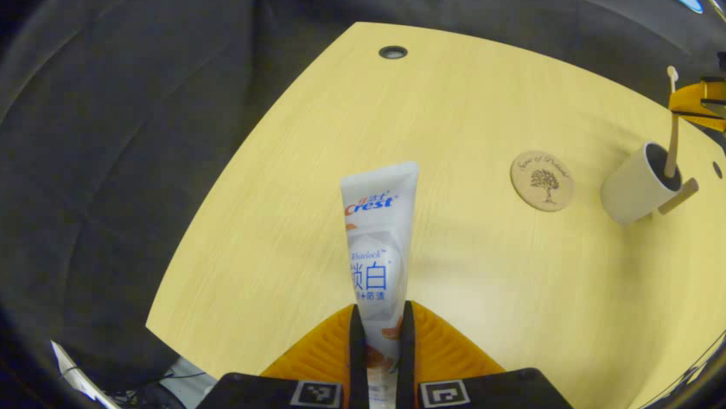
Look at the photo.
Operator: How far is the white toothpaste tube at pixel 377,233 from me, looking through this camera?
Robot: 119 millimetres
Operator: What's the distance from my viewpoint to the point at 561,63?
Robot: 449 millimetres
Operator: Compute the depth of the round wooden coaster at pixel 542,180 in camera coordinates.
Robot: 336 millimetres
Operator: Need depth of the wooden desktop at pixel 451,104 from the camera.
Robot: 418 millimetres
